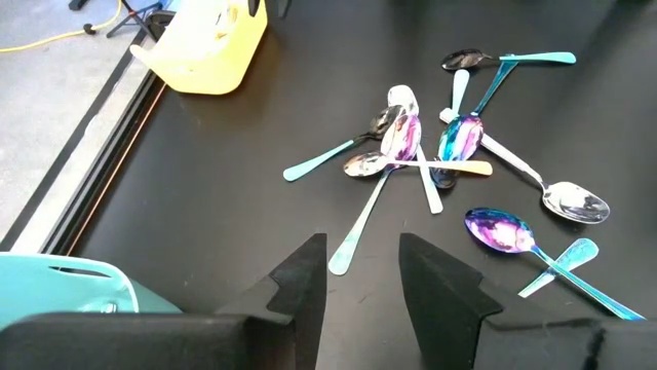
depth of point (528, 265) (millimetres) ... 324
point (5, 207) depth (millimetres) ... 1527
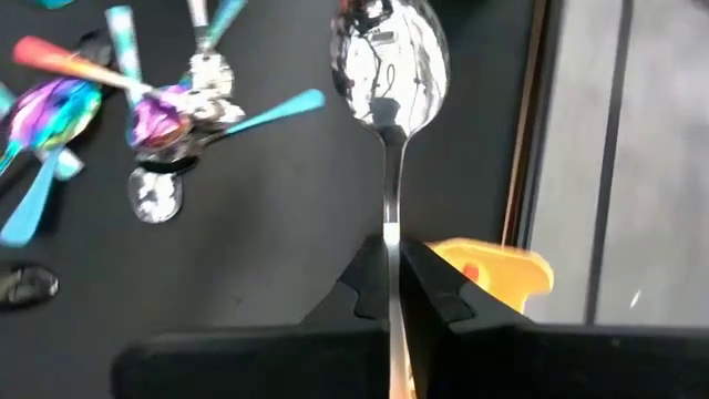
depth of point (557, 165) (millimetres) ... 1550
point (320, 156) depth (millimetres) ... 351
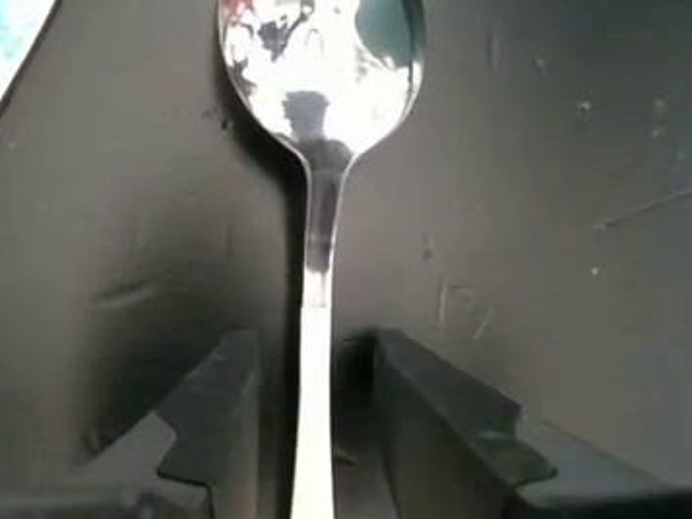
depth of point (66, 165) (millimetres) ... 97
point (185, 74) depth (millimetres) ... 103
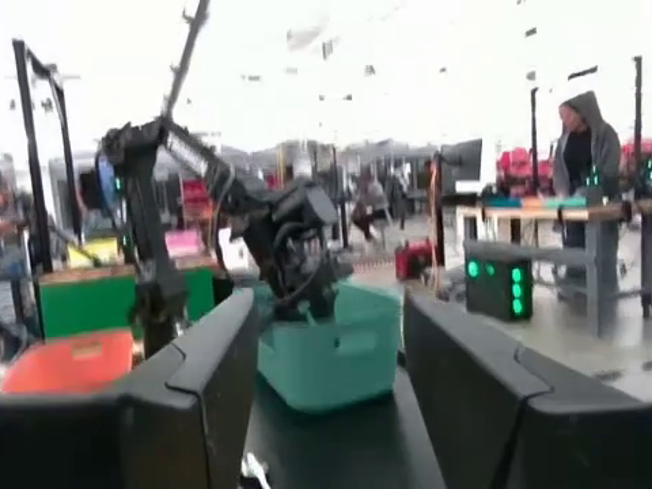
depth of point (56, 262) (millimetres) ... 2204
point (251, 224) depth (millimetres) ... 587
